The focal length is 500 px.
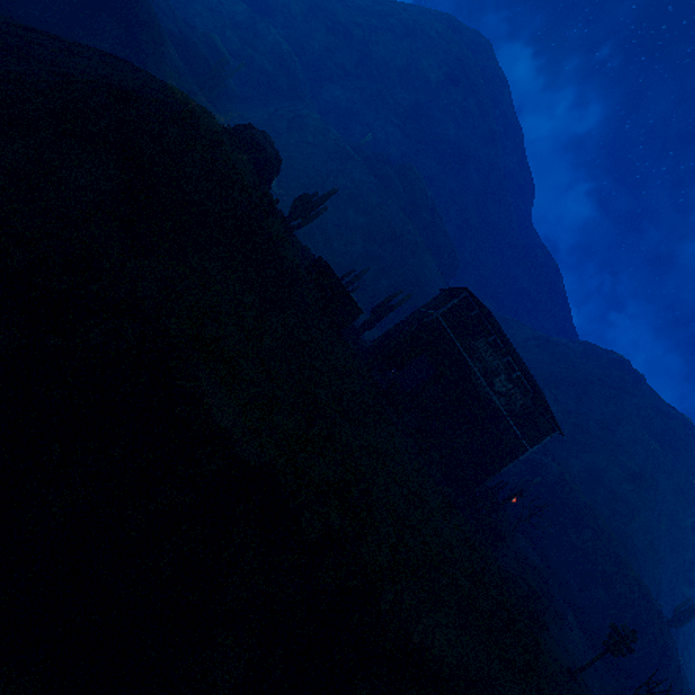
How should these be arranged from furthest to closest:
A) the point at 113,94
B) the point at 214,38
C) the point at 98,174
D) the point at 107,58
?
the point at 214,38, the point at 107,58, the point at 113,94, the point at 98,174

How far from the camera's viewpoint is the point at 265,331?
18532mm

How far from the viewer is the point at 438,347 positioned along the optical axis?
26.3 metres

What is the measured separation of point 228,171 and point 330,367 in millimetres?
8148

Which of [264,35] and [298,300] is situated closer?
[298,300]

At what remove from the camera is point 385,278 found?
186 ft

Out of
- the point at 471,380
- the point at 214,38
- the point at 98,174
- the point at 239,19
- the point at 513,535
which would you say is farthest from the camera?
the point at 239,19

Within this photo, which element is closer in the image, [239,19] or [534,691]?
[534,691]

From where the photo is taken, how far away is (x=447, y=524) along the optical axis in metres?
18.9

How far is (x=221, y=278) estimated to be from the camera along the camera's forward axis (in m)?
18.4

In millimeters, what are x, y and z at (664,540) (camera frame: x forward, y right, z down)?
(50932, 35274, 21455)

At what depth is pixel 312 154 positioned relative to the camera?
6338 cm

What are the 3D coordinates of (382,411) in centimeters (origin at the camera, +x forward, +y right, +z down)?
(2185, 161, 287)

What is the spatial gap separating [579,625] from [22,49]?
43662 mm

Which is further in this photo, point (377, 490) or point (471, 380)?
point (471, 380)

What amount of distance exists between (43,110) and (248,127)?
13091mm

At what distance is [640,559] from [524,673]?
39.7 meters

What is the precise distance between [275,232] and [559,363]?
55.4m

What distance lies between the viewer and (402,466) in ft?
63.5

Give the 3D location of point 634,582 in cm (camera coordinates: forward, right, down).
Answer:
(3733, 2338, 1915)

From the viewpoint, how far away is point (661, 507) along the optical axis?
170 ft

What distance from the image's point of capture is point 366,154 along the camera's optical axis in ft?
242

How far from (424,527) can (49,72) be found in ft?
62.0
